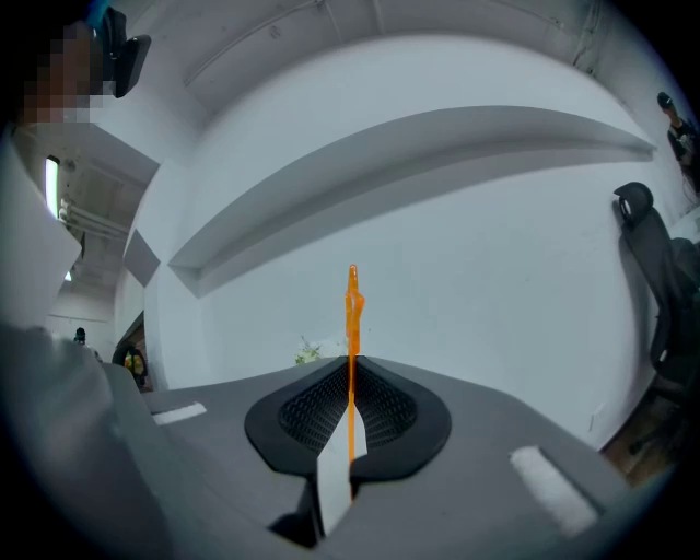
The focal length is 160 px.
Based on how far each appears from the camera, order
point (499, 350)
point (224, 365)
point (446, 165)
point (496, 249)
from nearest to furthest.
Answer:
point (499, 350), point (496, 249), point (446, 165), point (224, 365)

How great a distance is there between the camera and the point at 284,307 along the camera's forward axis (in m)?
0.47

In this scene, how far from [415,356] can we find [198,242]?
0.81m

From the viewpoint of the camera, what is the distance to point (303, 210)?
517mm

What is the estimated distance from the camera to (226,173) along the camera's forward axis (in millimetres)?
447

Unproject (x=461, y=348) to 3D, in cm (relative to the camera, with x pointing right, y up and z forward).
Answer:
(26.2, -17.0, 33.6)

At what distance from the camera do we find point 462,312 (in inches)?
13.77

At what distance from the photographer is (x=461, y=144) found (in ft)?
1.31

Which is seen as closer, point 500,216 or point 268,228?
point 500,216

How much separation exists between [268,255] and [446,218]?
1.838 feet

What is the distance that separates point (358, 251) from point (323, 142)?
29.7 cm

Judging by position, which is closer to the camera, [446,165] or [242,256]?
[446,165]

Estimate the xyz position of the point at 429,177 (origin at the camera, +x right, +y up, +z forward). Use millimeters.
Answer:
(234, 299, 425)

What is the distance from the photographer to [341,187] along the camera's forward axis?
491mm

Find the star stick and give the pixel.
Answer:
(352, 313)

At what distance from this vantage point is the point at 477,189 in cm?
38.1

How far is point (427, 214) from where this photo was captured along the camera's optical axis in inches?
16.16

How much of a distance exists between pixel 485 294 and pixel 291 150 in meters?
0.63
